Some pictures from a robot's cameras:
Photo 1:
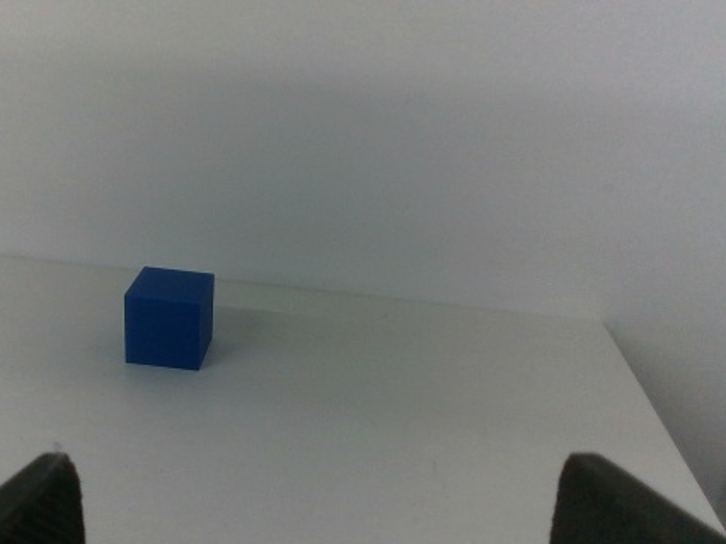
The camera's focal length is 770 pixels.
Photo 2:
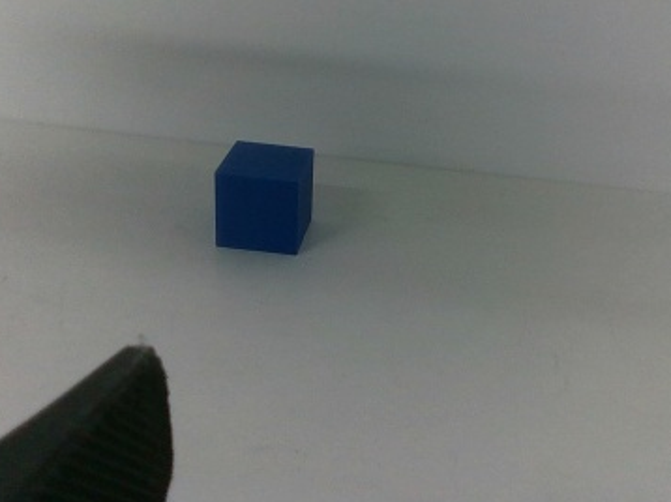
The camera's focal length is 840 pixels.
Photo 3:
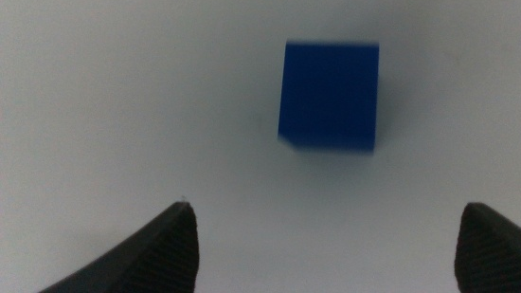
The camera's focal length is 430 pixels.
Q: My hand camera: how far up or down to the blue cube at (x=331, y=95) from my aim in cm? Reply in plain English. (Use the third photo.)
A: Go 1.0 cm up.
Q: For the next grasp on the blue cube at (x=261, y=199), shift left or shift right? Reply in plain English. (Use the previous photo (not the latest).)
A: Left, as far as I can tell.
